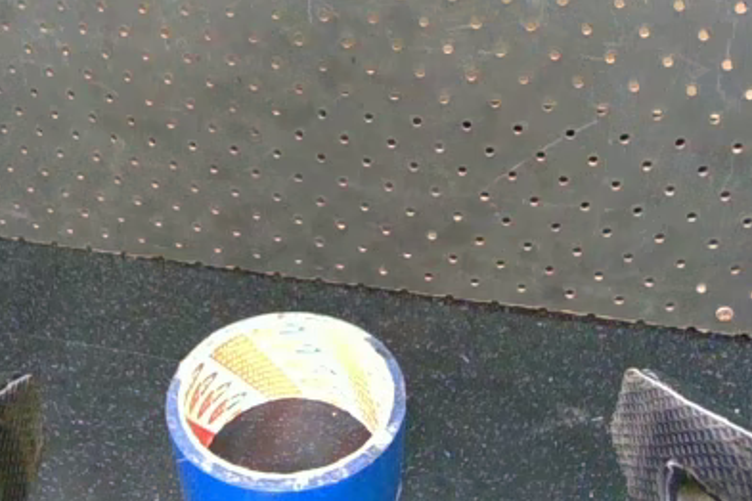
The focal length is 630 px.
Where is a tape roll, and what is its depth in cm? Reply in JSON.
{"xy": [287, 368], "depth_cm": 28.2}
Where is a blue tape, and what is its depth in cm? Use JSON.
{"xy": [343, 498], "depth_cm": 20.9}
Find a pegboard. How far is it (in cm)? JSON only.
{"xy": [555, 94], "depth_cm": 31.3}
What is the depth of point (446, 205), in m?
0.346
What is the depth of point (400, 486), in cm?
25.7
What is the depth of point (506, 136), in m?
0.326
